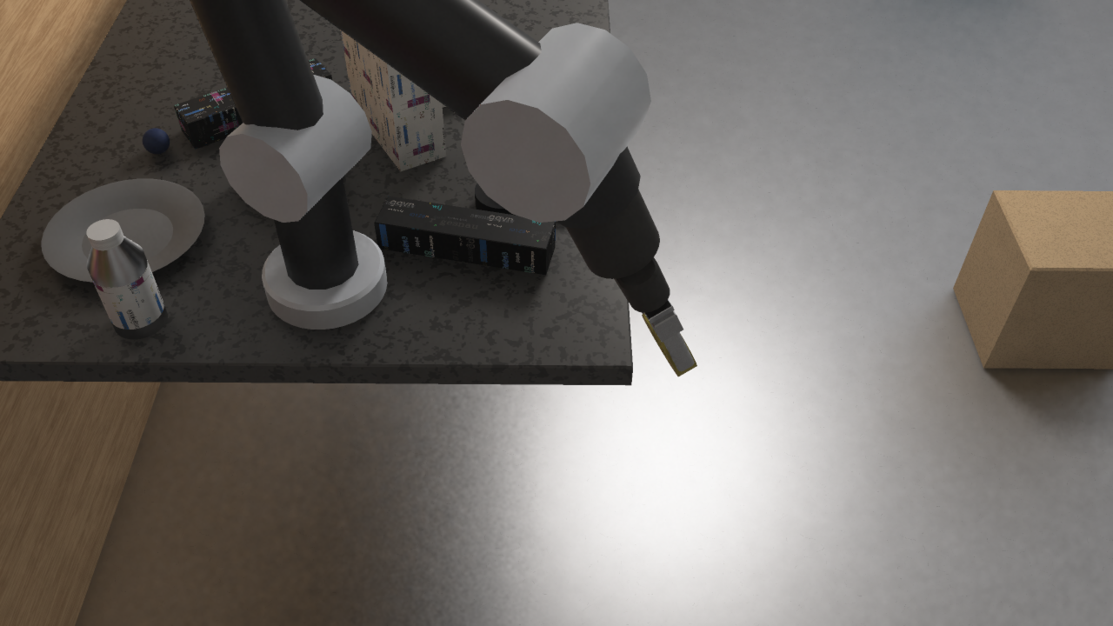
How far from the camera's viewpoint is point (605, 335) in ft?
3.396

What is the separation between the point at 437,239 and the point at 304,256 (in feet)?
0.510

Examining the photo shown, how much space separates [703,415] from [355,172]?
956 mm

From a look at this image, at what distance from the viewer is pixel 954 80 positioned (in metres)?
2.725

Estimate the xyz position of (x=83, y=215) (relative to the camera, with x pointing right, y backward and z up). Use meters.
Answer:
(-0.532, -1.140, 0.110)

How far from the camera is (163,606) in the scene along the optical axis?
164.6 cm

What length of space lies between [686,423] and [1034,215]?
769 millimetres

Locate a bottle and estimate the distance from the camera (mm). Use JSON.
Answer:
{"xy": [124, 282], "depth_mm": 971}

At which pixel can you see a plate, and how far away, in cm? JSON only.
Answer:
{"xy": [140, 218], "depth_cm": 114.6}

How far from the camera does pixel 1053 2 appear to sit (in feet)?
9.906

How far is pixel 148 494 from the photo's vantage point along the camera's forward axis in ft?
5.885

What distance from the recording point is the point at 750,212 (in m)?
2.340

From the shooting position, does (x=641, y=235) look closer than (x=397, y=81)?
Yes

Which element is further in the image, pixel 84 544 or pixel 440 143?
pixel 84 544

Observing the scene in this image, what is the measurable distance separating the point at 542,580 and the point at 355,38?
116.1 centimetres

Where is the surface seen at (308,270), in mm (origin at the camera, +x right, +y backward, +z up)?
(-247, -1008, 42)

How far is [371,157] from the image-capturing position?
123.4 centimetres

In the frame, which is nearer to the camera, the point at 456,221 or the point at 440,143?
the point at 456,221

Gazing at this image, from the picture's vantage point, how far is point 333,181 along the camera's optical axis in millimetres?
935
